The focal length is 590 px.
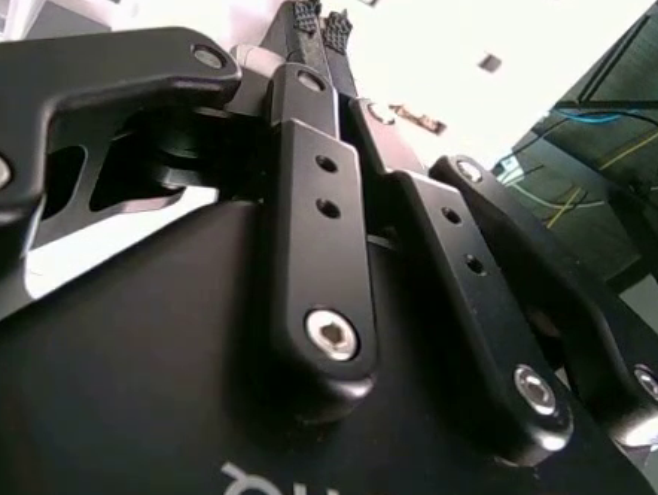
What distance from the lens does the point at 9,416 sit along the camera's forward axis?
55 millimetres

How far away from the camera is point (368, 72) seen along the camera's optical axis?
269mm

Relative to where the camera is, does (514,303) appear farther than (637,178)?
No

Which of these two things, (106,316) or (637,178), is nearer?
(106,316)

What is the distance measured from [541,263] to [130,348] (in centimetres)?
7.9

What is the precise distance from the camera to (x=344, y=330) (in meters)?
0.074

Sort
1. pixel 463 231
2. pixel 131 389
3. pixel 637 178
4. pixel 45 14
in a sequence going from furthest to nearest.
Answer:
pixel 637 178, pixel 45 14, pixel 463 231, pixel 131 389

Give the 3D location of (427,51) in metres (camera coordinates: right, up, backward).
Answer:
(0.044, 0.087, -0.265)

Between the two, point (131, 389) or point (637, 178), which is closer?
point (131, 389)

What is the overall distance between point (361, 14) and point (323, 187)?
6.78 inches

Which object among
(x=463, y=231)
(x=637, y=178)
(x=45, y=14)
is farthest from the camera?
(x=637, y=178)

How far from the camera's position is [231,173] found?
12.5 cm

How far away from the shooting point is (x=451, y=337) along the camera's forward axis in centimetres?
8.8

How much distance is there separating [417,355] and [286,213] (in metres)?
0.028

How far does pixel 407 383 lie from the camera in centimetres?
8.2

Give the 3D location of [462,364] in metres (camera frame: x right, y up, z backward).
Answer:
(0.019, -0.016, -0.084)

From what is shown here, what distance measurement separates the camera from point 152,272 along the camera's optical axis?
0.076 m

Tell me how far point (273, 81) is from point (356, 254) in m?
0.056

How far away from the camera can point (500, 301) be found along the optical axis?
9.3 cm

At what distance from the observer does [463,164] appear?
0.133m

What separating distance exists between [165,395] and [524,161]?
1438mm

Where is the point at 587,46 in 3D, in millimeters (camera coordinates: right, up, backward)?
(114, 88, -267)
